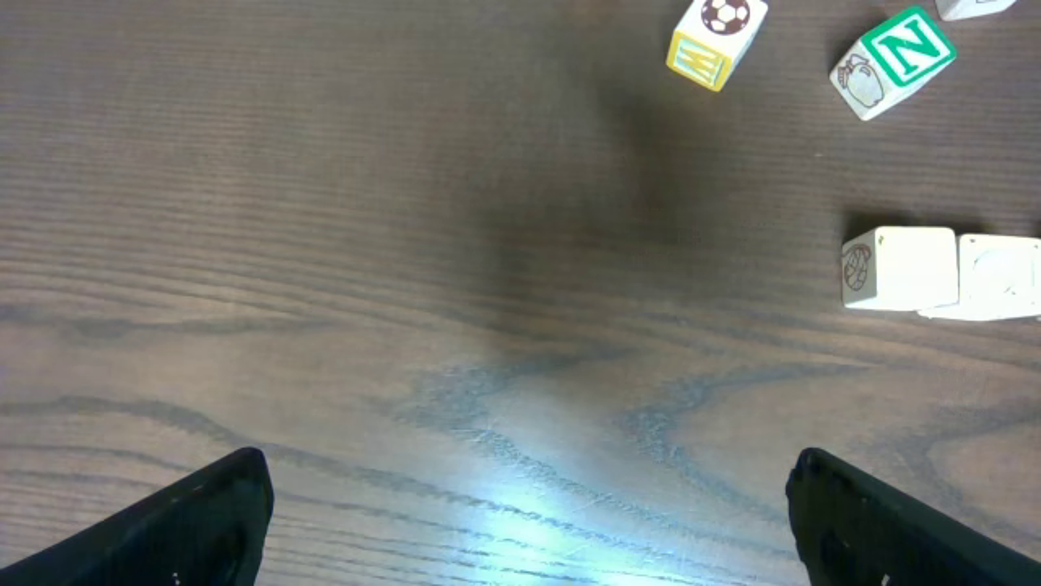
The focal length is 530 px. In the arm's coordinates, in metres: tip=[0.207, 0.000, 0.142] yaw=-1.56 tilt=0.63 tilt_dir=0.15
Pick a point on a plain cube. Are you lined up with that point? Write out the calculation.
Plain cube: at (898, 259)
Where the gripper would land if it went straight down: (554, 421)
Error right in the image ~ 0.138 m
Error up in the image ~ 0.066 m
Image right, in the arm's axes = (cos(yaw), sin(yaw)) = (cos(-1.56), sin(-1.56)) = (0.011, -1.000)
Image up, in the arm's axes = (-sin(yaw), cos(yaw)) = (1.000, 0.011)
Move = error right * image right + error up * image up = 0.138 * (0.011, -1.000) + 0.066 * (1.000, 0.011) = (0.068, -0.137) m
Goal = tip + move = (0.207, 0.000) + (0.068, -0.137) = (0.275, -0.137) m
Distance to move = sqrt(0.068**2 + (-0.137)**2) = 0.153 m
Lined up (within 0.02 m)? 0.153 >= 0.02, so no
